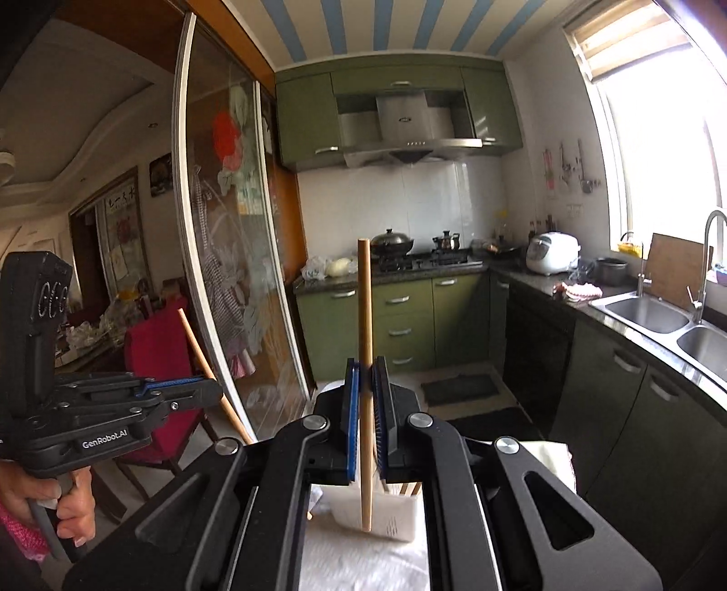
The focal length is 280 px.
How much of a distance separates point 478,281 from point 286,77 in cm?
196.8

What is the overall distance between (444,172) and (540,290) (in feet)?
4.554

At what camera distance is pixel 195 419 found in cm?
110.6

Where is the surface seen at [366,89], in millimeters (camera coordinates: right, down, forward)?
(36, -1435, 1518)

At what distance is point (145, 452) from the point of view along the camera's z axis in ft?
2.568

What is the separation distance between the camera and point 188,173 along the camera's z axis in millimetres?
716

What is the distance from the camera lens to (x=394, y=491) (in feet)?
0.889

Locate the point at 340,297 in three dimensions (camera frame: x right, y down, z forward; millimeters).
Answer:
(-130, -20, 1770)

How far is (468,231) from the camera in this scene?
2.154m

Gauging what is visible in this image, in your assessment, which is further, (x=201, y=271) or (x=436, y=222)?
(x=436, y=222)

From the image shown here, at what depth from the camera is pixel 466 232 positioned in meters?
2.155

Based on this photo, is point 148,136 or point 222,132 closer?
point 222,132

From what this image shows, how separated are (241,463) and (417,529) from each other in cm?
36.8

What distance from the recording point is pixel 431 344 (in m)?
1.858

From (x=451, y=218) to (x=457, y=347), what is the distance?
1.028 meters

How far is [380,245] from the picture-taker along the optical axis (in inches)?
72.11

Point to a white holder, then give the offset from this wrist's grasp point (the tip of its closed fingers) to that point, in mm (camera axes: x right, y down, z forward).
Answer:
[395, 513], offset (42, 233, 147)

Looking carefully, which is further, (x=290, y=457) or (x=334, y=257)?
(x=334, y=257)
